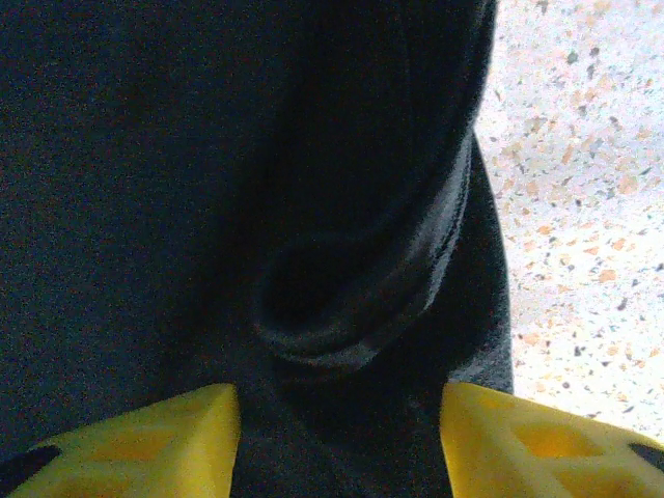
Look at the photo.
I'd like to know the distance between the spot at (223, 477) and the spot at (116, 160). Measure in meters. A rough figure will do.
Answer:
0.08 meters
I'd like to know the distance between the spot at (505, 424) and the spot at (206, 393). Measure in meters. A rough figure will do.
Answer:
0.06 meters
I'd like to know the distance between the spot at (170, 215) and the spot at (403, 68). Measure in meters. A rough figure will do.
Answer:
0.06 meters
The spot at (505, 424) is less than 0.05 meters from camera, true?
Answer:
nope
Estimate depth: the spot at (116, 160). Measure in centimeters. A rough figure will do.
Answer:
10 centimeters
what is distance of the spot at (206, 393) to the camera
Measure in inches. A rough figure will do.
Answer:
3 inches
